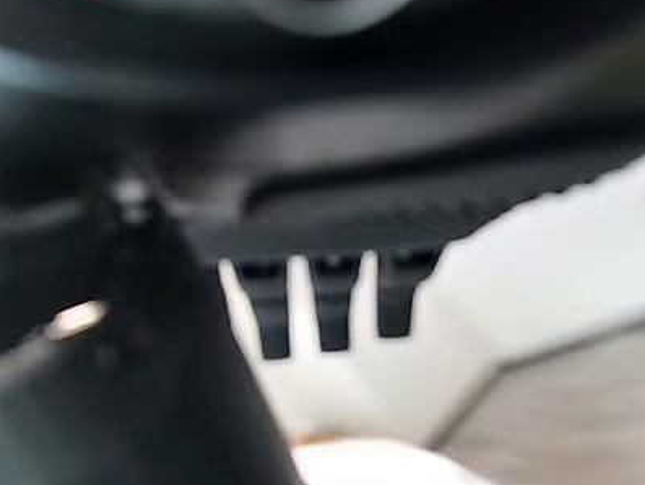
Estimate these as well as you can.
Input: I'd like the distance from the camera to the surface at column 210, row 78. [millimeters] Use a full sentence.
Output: The estimated depth of the surface at column 210, row 78 from the camera is 54 mm.
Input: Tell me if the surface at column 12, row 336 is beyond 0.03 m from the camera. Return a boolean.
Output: true
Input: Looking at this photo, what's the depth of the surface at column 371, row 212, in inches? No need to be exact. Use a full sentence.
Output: Measured from the camera, the surface at column 371, row 212 is 3 in away.
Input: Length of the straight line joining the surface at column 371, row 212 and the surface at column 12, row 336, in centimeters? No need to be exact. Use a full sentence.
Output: The Euclidean distance from the surface at column 371, row 212 to the surface at column 12, row 336 measures 5 cm.
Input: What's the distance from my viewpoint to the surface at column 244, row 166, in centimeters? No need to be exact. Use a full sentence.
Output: The surface at column 244, row 166 sits 6 cm from the camera.
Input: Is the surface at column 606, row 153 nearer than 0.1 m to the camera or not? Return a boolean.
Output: true
